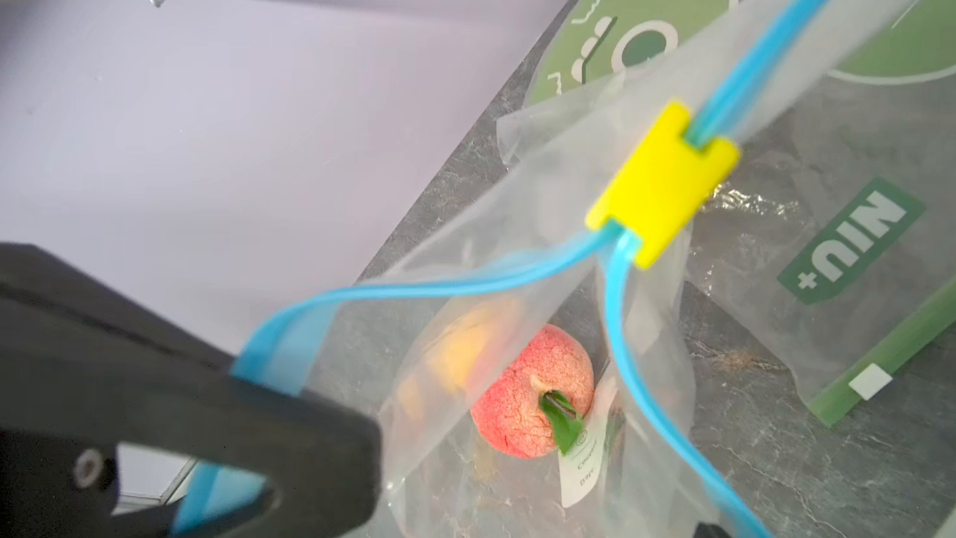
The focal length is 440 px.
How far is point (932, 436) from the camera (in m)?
0.20
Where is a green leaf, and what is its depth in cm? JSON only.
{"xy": [565, 422], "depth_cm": 28.0}
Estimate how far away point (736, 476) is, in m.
0.24
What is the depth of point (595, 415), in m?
0.30
